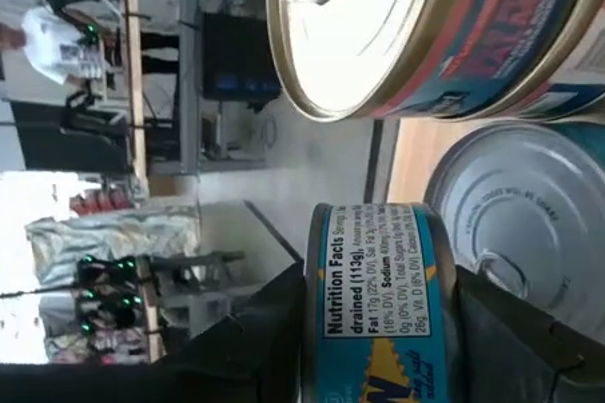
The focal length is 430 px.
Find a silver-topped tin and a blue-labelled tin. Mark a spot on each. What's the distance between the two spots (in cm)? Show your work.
Silver-topped tin: pixel (572, 238), depth ≈ 11.4 cm
Blue-labelled tin: pixel (374, 318), depth ≈ 8.7 cm
Gap across the image ≈ 5.7 cm
Depth gap = 11.4 − 8.7 = 2.7 cm
Total distance = √(gap across the image² + depth gap²) = √(5.7² + 2.7²) = 6.3 cm
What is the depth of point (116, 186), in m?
4.189
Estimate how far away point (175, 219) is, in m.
4.531
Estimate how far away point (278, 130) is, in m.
2.804
